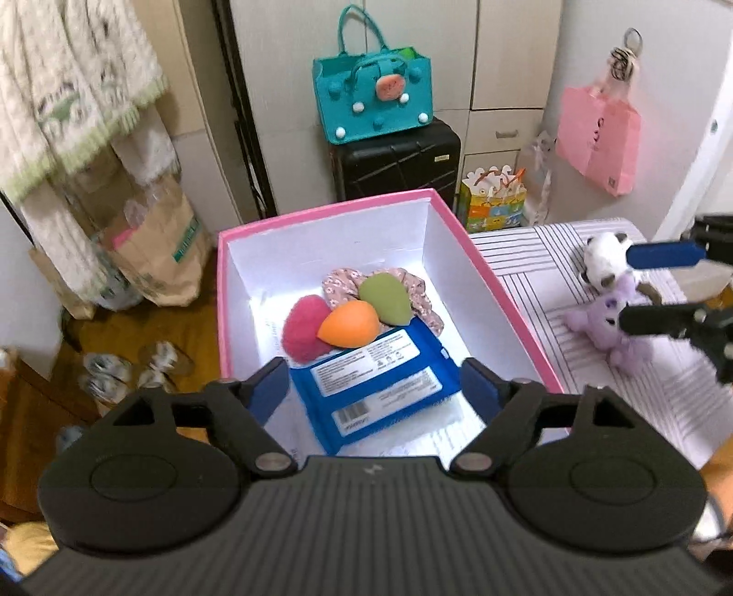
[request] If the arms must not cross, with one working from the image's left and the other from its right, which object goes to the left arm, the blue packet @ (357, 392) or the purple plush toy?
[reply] the blue packet
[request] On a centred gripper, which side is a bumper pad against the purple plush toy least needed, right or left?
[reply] left
